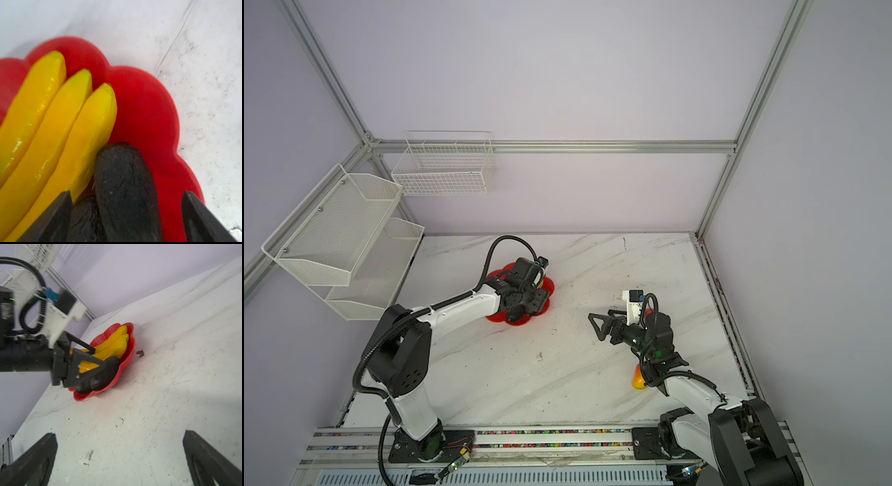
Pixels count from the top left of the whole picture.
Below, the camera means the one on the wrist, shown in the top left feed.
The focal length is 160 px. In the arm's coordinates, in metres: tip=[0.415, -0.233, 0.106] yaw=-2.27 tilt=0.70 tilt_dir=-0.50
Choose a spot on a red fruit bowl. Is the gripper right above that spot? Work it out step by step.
Red fruit bowl: at (145, 108)
Spot straight below the gripper: (132, 191)
Offset right in the image ≈ 0.011 m
Offset up in the image ≈ 0.062 m
Image right, in the arm's axes = (cos(yaw), sin(yaw)) = (cos(-2.27), sin(-2.27)) = (-0.644, -0.765)
Image up, in the arm's axes = (-sin(yaw), cos(yaw)) = (0.765, -0.644)
Move = offset right × image right + offset up × image up = 0.011 × (-0.644, -0.765) + 0.062 × (0.765, -0.644) = (0.040, -0.048) m
New position = tip + move = (0.415, -0.233) + (0.040, -0.048) = (0.455, -0.281) m
Distance to move = √(0.040² + (-0.048)²) = 0.062 m
Lined up (within 0.02 m)? 0.062 ≥ 0.02, so no
